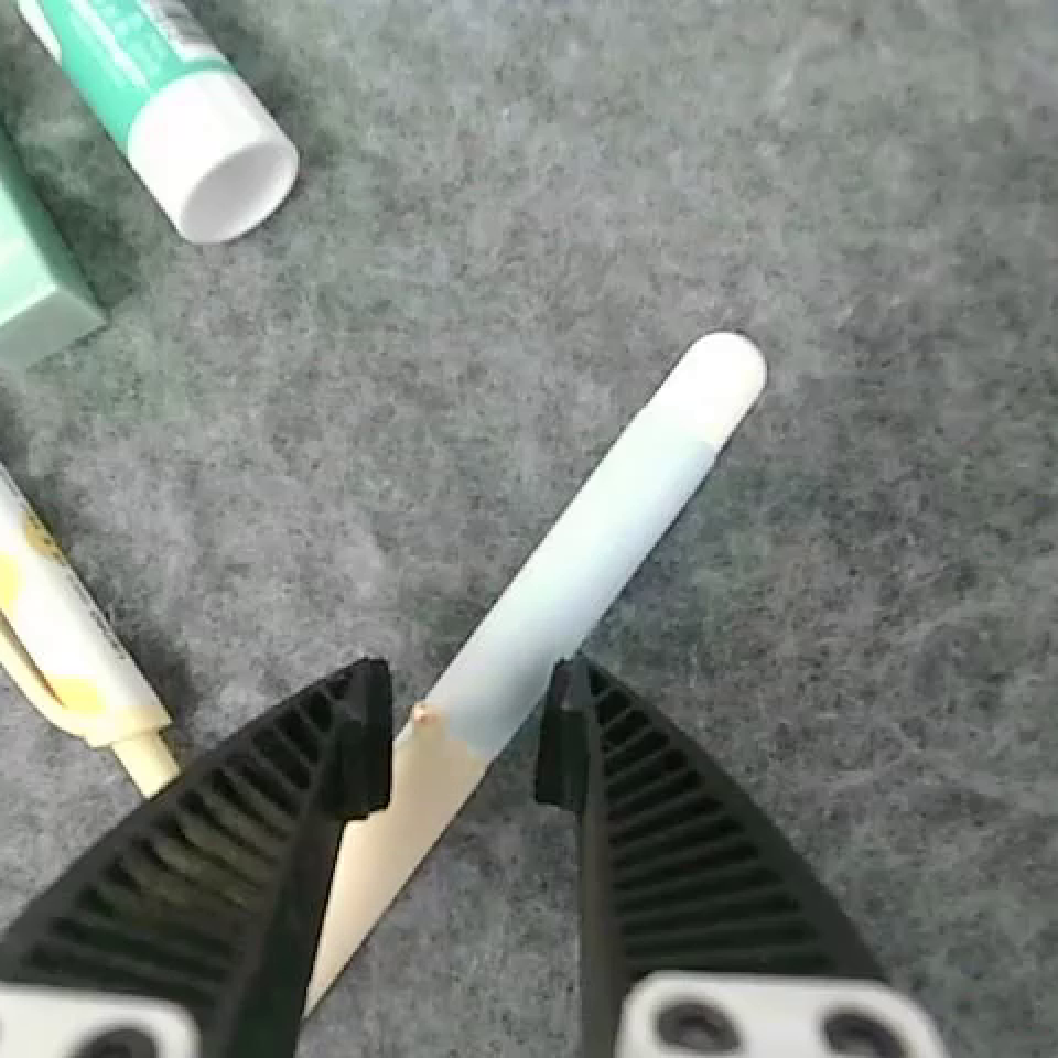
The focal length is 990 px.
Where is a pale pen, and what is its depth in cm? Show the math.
Position in the image: (571, 563)
Edge pixels: (470, 635), (543, 689)
Span in the image = √((543 − 470)² + (689 − 635)²) = 91 px
Real span ≈ 1.2 cm
Depth = focal length × real span ÷ span in the image = 990 × 1.2 ÷ 91 = 13.1 cm
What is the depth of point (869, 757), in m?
0.14
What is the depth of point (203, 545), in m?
0.15
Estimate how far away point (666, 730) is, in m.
0.11
